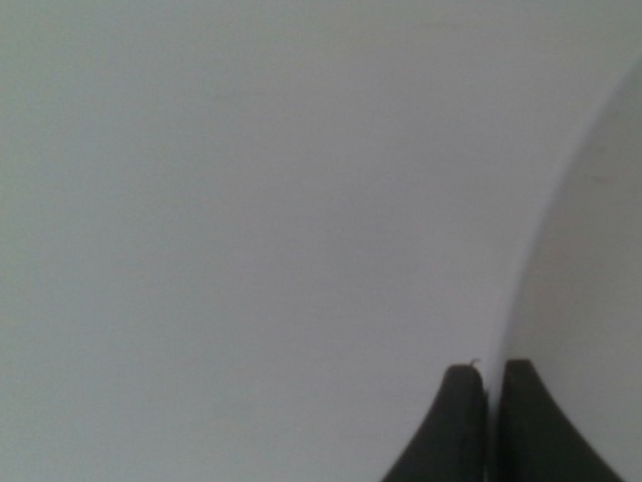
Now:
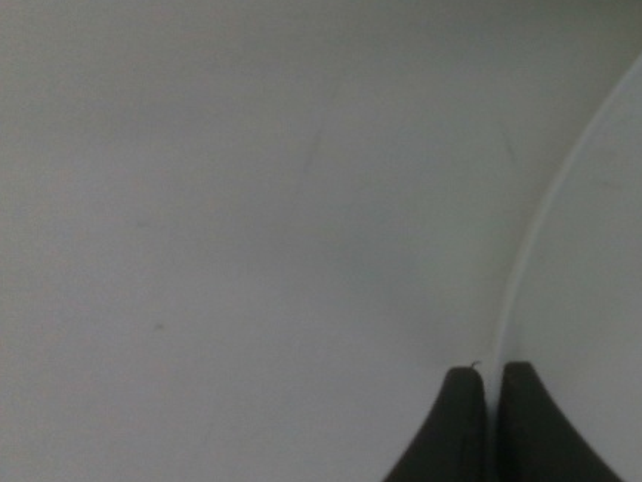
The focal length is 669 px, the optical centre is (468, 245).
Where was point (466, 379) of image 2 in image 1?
on the gripper
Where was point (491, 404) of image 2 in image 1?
on the gripper
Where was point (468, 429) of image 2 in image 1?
on the gripper
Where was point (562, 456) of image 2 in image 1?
on the gripper
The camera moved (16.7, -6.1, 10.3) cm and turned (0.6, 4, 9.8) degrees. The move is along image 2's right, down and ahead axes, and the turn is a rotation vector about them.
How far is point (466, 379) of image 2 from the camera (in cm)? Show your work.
In image 1: it moves with the camera, so can't triangulate
Depth by eye ≈ 11.0 cm
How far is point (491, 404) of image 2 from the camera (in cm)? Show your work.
In image 1: it moves with the camera, so can't triangulate
Depth by eye ≈ 12.9 cm
